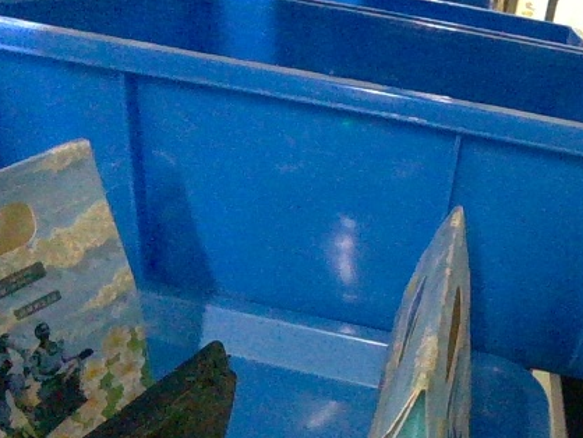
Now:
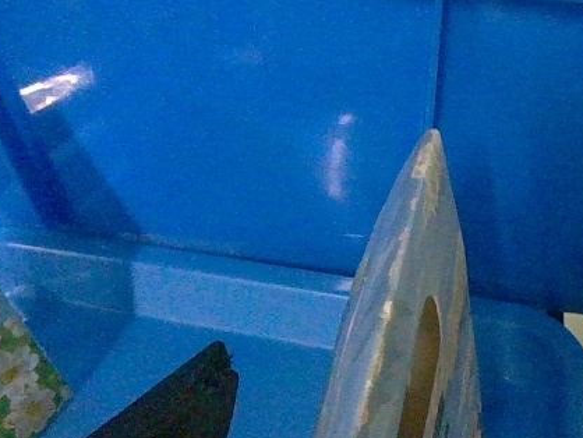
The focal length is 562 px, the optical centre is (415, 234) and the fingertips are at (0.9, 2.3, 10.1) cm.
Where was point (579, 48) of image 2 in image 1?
[543, 172]
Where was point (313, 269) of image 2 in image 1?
[326, 318]
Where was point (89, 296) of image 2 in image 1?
[171, 330]
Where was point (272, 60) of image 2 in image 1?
[328, 168]
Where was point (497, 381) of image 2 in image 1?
[480, 412]
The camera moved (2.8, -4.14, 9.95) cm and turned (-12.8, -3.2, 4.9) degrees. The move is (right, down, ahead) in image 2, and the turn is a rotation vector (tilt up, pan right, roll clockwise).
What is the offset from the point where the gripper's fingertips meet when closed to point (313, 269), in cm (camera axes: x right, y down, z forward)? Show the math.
Match in image 1: (326, 318)
Lens distortion: small
With the camera's turn undone = (326, 318) rotated by (12.8, 3.2, -4.9) degrees = (361, 198)
Shift in y = 198 - 269 = -71 px
Pixels from centre = 198 - 234 = -36 px
Depth = (focal length * move down - pixels from centre * move ahead) / shift = (562 * (-4.14) - (-36) * 9.95) / (-71) = (-2326.68 - (-358.2)) / (-71) = -1968.48 / (-71) = 27.7 cm
Right of the camera = (x - centre x) * depth / focal length = (313 - 415) * 27.7 / 562 = -5.0 cm
Down from the camera = (y - centre y) * depth / focal length = (269 - 234) * 27.7 / 562 = 1.7 cm
Offset = (right, down, depth) - fingertips = (-5.0, 1.7, 27.7) - (0.9, 2.3, 10.1) = (-5.9, -0.6, 17.6) cm
Would closing now pinch that exact spot? no
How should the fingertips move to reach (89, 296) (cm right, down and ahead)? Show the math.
Match in image 1: (171, 330)
Lens distortion: small
With the camera's turn undone = (171, 330) rotated by (12.8, 3.2, -4.9) degrees = (215, 221)
Shift in x = 215 - 89 = 126 px
Pixels from centre = 215 - 415 = -200 px
Depth = (focal length * move right - pixels from centre * move ahead) / shift = (562 * 2.8 - (-200) * 9.95) / 126 = (1573.6 - (-1990)) / 126 = 3563.6 / 126 = 28.3 cm
Right of the camera ≈ -16.6 cm
Down from the camera ≈ 3.2 cm
Offset = (right, down, depth) - fingertips = (-16.6, 3.2, 28.3) - (0.9, 2.3, 10.1) = (-17.5, 0.9, 18.2) cm
Would closing now pinch that exact spot? no
